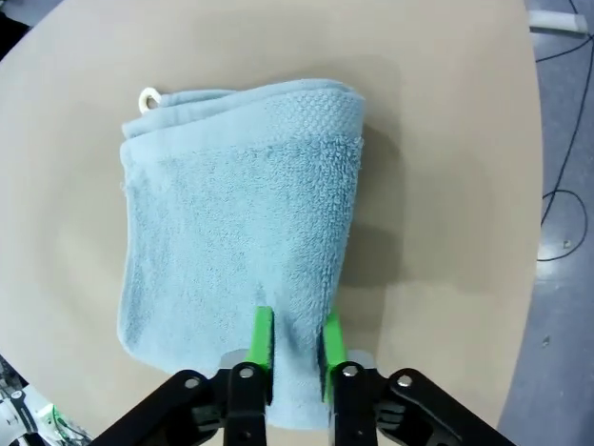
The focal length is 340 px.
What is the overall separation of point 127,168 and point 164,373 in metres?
0.18

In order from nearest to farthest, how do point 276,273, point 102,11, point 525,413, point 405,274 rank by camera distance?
point 276,273 < point 405,274 < point 102,11 < point 525,413

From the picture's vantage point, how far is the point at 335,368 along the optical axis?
0.10 metres

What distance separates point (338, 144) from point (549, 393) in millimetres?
1367

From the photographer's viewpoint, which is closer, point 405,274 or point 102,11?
point 405,274

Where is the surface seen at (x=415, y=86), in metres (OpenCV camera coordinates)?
(0.060, -0.070, 0.160)

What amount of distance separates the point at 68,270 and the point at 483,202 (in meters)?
0.38

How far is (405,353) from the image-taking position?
184mm

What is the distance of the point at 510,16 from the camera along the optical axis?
0.431 ft

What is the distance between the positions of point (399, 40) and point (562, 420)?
150.3 centimetres

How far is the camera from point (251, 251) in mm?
170

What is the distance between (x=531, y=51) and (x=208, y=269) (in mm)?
211

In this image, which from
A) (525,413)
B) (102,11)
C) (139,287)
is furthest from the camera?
(525,413)

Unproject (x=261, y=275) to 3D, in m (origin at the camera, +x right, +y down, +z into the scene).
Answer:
(-0.018, 0.026, 0.168)

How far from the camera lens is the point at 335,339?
0.12m

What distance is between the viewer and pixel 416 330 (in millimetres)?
179

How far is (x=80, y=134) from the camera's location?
27.1 cm

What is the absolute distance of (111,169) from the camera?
25.7 cm

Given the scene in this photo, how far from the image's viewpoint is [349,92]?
132mm

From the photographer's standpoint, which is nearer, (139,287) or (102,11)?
(139,287)

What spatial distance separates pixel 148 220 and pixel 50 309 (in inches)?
11.33

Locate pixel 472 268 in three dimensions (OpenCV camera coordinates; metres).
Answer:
(0.091, 0.023, 0.162)

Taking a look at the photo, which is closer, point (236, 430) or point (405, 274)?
point (236, 430)
